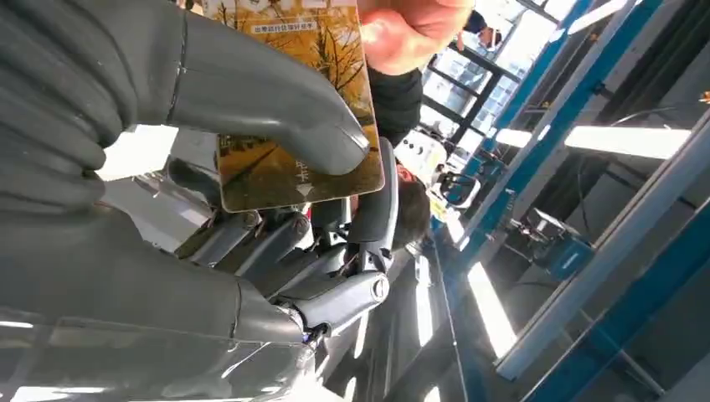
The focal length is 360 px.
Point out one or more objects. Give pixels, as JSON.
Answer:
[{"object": "card", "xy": [261, 180]}]

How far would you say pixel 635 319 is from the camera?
181.7 cm

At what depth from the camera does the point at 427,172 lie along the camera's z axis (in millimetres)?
2281
